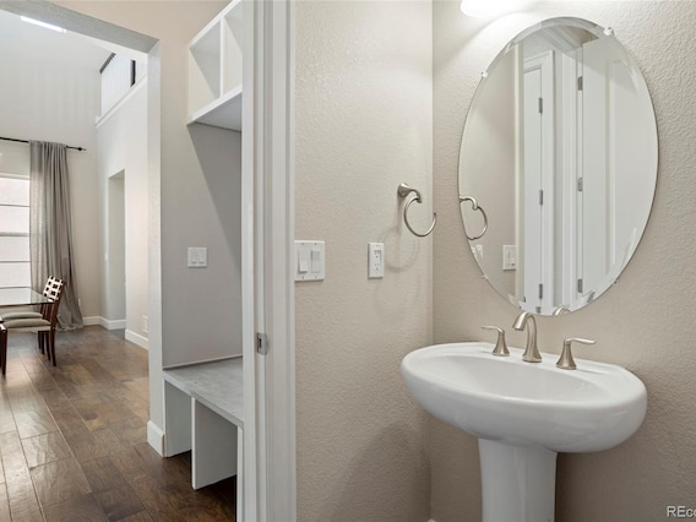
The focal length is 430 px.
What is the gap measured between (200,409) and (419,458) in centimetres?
111

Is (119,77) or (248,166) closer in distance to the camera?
(248,166)

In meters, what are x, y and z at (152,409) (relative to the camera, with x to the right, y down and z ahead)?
(-1.17, 0.89, 2.61)

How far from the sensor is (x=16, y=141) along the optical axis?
5771mm

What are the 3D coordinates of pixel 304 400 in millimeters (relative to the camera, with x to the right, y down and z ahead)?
(-130, 417, 1297)

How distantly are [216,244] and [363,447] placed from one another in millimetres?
1652

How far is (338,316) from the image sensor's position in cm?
137

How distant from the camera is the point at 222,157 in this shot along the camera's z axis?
2.68 m

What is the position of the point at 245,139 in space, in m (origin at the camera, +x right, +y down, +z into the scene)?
(-0.29, -0.35, 1.24)

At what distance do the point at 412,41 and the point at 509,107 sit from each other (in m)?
0.44

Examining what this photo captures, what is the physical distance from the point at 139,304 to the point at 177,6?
3.65 metres

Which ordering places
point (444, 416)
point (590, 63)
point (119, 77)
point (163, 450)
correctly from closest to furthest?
1. point (444, 416)
2. point (590, 63)
3. point (163, 450)
4. point (119, 77)

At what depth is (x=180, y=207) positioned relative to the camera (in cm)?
249

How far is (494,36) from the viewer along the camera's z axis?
4.86ft

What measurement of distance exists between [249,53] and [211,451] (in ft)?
6.08

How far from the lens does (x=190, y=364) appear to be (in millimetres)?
2553

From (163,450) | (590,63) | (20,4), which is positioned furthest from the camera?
(163,450)

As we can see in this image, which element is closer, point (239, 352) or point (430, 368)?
point (430, 368)

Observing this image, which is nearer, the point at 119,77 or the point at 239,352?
the point at 239,352

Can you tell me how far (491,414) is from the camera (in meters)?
0.96

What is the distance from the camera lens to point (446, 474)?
1.62 meters

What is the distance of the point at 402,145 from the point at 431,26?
0.51 m

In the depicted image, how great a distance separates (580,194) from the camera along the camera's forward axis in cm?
131
